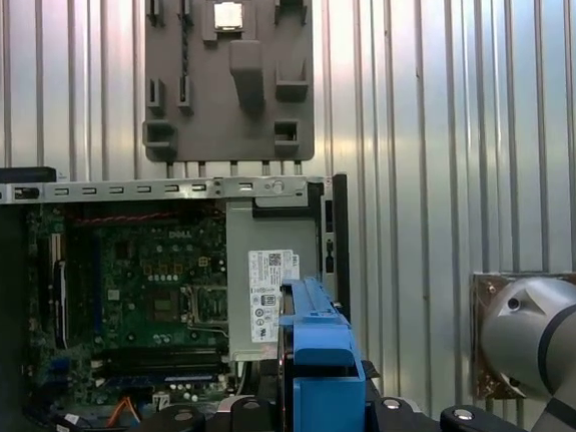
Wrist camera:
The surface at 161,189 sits 321 mm from the camera.
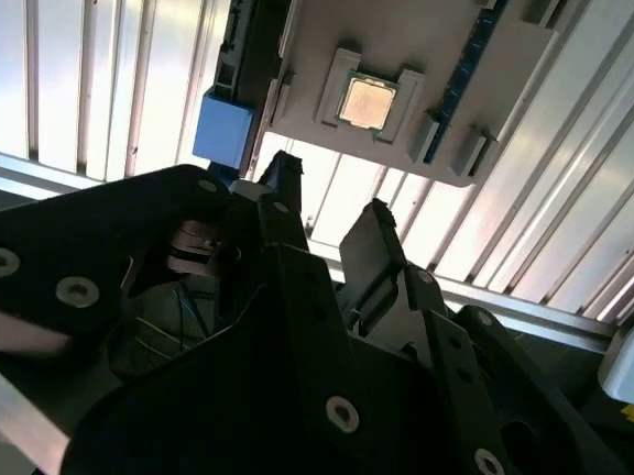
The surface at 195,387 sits 68 mm from the camera.
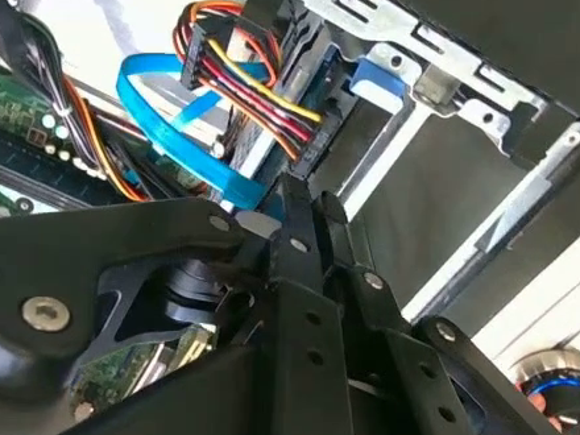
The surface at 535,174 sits 171 mm from the camera.
